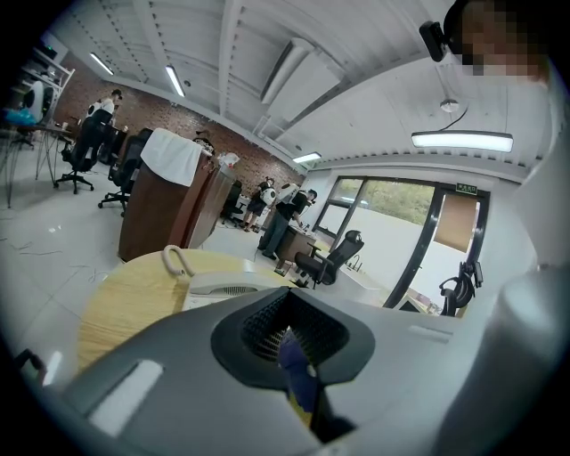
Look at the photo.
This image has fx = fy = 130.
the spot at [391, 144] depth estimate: 186.3 cm
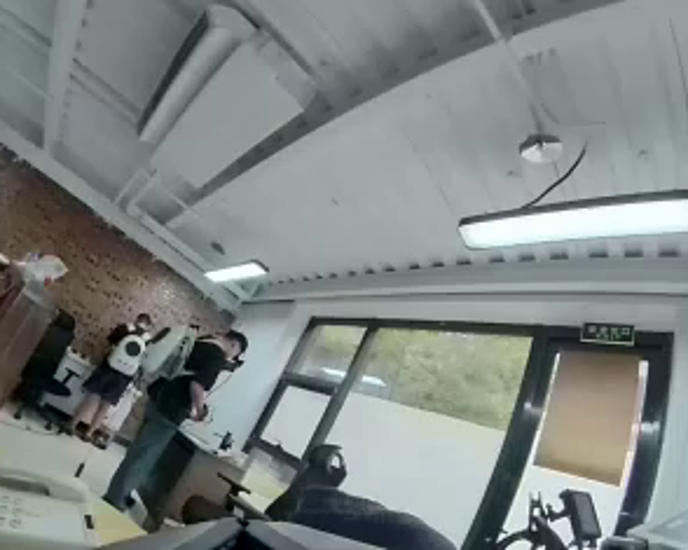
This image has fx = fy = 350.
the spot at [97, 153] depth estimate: 328.1 cm
